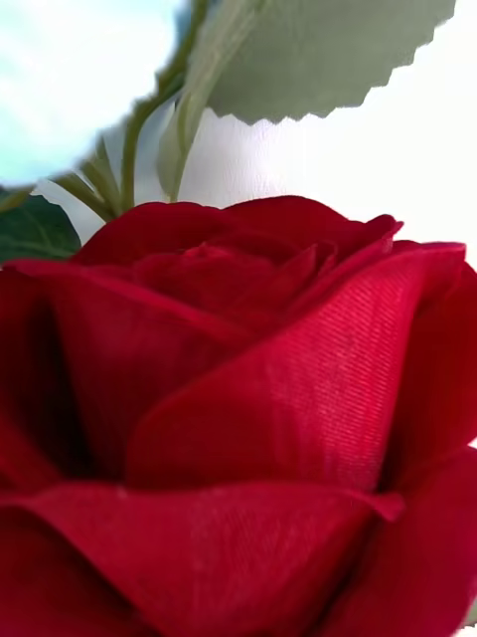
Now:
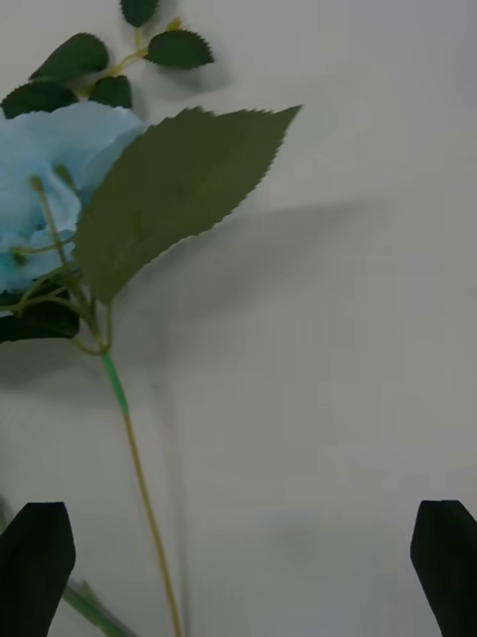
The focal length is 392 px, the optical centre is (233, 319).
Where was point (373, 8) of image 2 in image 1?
out of view
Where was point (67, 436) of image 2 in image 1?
out of view
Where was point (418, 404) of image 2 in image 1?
out of view
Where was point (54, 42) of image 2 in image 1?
out of view
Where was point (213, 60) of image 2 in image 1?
out of view
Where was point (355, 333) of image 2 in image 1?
out of view
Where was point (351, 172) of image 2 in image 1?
out of view
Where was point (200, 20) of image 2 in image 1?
out of view
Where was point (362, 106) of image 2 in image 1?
out of view
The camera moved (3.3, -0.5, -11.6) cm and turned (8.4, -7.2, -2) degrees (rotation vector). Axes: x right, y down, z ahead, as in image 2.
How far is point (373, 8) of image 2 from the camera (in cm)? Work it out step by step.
Same point in image 1: out of view, so can't triangulate
Depth by eye ≈ 20.1 cm
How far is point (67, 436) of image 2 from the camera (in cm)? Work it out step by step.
Same point in image 1: out of view, so can't triangulate
Depth by eye ≈ 22.5 cm
